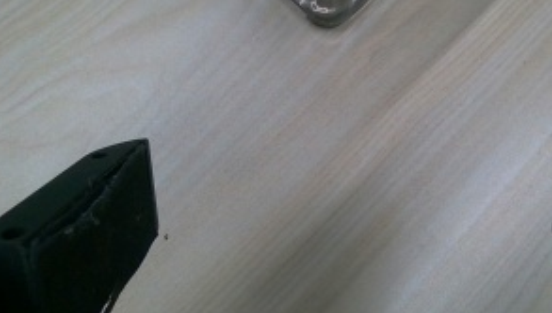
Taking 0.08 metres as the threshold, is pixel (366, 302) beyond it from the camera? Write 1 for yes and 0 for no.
1
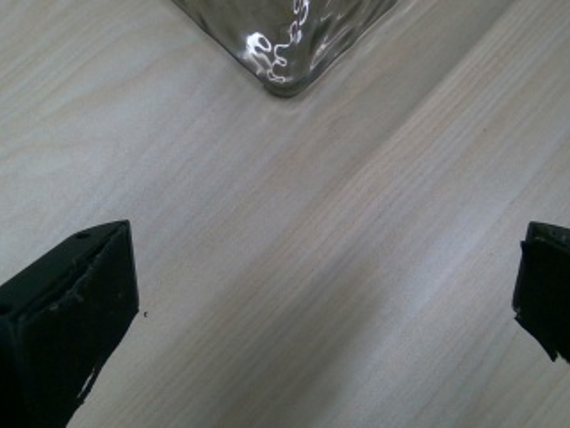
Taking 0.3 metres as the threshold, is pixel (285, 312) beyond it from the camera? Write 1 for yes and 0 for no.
0
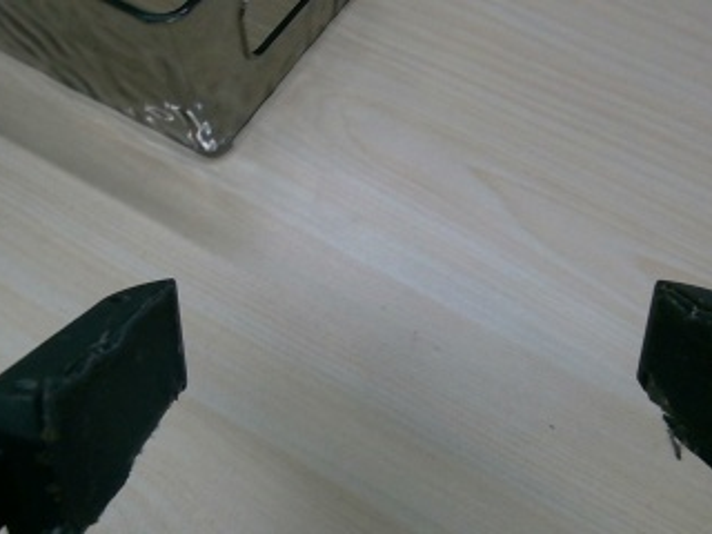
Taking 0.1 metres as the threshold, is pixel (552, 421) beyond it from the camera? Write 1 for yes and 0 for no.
1
